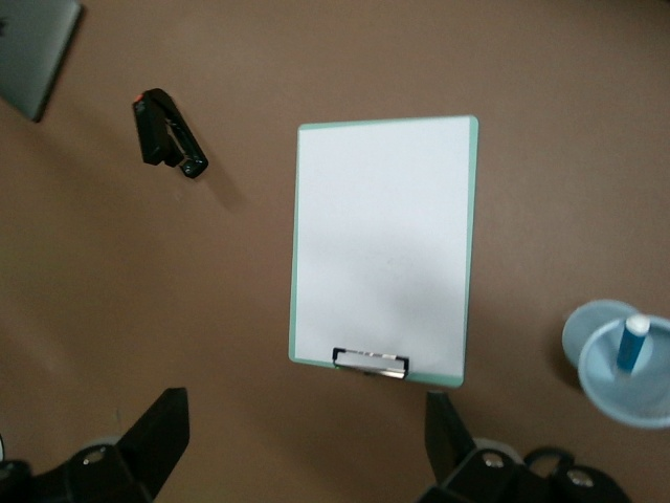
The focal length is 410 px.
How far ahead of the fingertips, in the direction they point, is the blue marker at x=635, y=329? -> 13.6 centimetres
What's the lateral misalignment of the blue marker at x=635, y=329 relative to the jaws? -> 23.8 centimetres to the right
